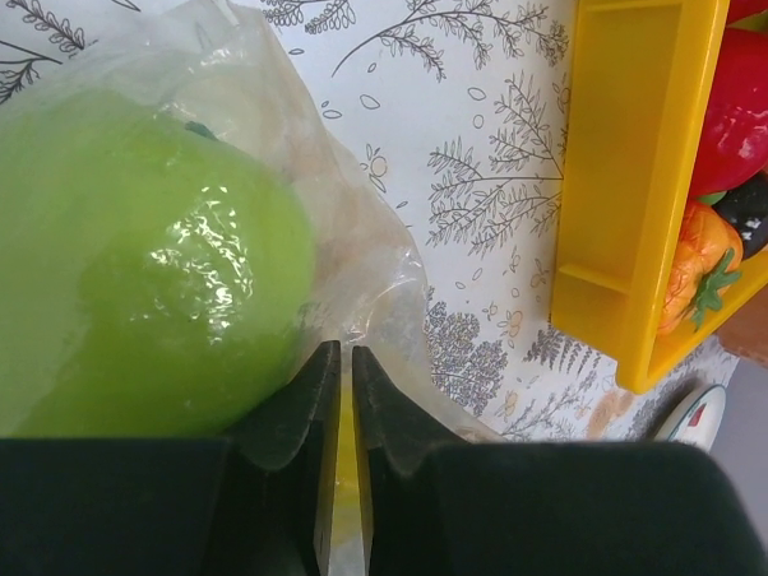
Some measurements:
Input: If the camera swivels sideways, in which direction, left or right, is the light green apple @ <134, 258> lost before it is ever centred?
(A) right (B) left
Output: A
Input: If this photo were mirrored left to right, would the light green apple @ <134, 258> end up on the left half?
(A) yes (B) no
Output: B
